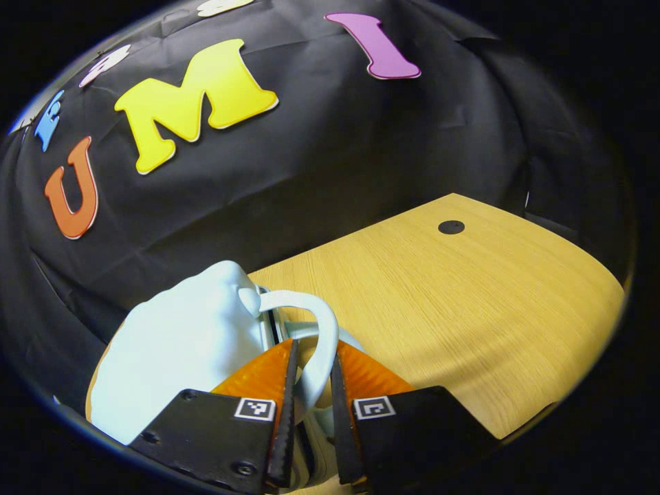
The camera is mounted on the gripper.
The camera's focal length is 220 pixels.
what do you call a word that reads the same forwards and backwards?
it's called a palindrome.
What is the direct line distance between the pale blue hard-shell suitcase at pixel x=185, y=351 and the point at x=211, y=199? (in millimetres) Roughly is fine. Use a full sentence.
The estimated distance from the point at x=211, y=199 to the pale blue hard-shell suitcase at pixel x=185, y=351 is 360 mm.
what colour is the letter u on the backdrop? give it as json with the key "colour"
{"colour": "orange"}
what is the distance from camera to the point at x=314, y=91 minus the distance to the point at x=394, y=379
(in millimetres) Roughly is fine. Use a full sentence.
From the camera, the point at x=314, y=91 is more distant than the point at x=394, y=379 by 234 mm.
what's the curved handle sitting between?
the two gripper fingers
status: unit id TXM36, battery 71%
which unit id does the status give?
the unit id is TXM36.
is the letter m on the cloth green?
no, it's yellow
